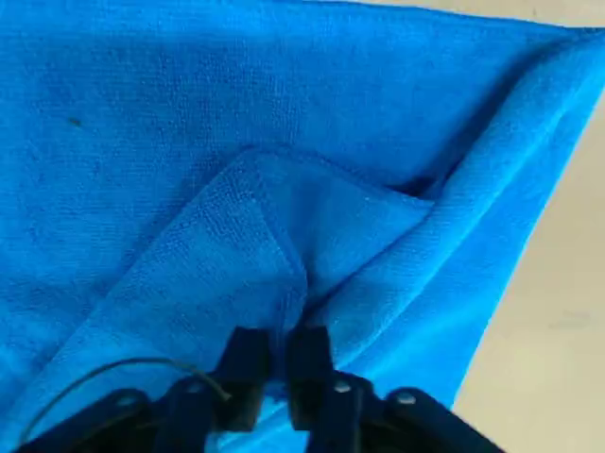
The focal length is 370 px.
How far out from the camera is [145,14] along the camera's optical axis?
0.418 feet

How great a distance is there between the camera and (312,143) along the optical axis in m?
0.159

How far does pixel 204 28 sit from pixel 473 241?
0.518 ft

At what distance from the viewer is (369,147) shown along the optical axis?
164 mm

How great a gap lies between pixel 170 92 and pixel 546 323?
275mm

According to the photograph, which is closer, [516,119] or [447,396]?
[516,119]

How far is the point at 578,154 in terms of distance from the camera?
0.193 metres

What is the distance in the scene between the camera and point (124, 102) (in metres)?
0.139

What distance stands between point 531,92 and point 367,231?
0.087m

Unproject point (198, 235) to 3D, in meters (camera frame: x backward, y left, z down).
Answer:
(-0.161, 0.047, 0.002)

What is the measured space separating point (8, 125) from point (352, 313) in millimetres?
158

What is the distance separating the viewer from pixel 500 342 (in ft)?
0.830

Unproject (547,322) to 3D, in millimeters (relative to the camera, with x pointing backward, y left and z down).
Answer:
(-253, -169, 64)

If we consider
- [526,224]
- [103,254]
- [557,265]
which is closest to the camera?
[103,254]

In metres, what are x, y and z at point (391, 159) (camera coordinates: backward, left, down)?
(-0.169, -0.040, -0.033)

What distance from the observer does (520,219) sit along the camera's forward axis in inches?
7.36

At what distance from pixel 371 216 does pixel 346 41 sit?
2.82 inches

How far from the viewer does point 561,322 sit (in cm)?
25.6

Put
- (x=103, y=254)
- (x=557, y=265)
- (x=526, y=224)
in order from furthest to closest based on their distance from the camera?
(x=557, y=265)
(x=526, y=224)
(x=103, y=254)

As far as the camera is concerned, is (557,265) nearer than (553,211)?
No

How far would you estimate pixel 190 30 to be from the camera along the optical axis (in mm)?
132

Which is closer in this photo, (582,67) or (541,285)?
(582,67)

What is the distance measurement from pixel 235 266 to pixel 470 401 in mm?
225
